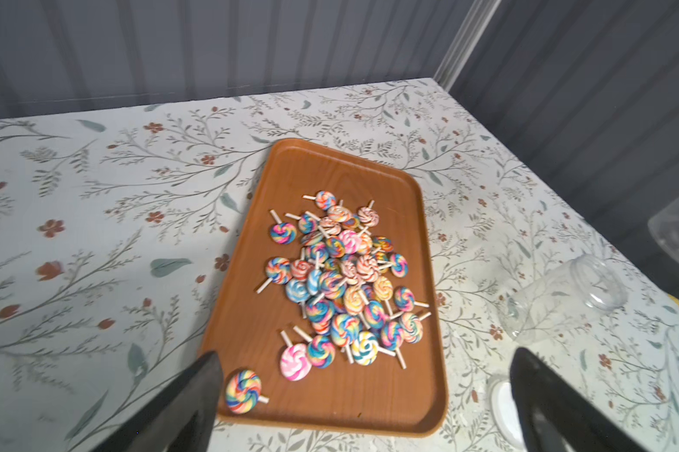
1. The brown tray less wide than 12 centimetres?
No.
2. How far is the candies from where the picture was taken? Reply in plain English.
That's 29.1 centimetres.
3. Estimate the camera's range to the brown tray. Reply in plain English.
40.2 centimetres.
